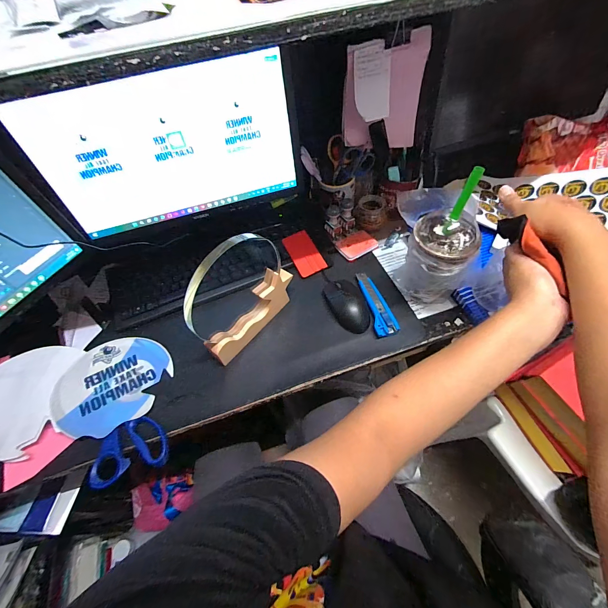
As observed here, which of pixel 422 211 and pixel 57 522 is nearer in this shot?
pixel 422 211

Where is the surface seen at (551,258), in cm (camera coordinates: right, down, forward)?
(27.5, -5.1, 33.1)

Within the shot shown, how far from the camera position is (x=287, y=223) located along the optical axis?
26.20 inches

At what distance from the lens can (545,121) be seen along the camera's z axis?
0.634 m

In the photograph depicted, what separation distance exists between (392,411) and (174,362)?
383 mm

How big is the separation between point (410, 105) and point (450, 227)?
0.260 m

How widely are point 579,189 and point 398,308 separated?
427 millimetres

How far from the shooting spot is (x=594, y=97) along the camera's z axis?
0.700 m

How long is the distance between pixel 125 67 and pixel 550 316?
462mm

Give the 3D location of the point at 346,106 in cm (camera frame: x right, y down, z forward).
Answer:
(7.7, -36.1, 54.4)

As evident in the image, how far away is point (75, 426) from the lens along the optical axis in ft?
1.502

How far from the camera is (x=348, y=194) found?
64.0 centimetres

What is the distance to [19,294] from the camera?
50.2 cm

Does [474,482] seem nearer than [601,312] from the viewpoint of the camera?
No

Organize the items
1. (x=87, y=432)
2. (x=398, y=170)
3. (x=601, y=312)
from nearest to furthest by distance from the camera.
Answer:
(x=601, y=312), (x=87, y=432), (x=398, y=170)

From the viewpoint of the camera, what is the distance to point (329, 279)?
1.930ft

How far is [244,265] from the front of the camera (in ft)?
2.037

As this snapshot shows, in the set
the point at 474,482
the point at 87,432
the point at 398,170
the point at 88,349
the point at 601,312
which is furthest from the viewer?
the point at 474,482

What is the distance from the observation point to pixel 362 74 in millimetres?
480

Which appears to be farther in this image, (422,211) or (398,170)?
(398,170)

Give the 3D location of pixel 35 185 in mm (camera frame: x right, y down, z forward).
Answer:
(-430, -189, 478)

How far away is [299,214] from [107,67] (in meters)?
0.467
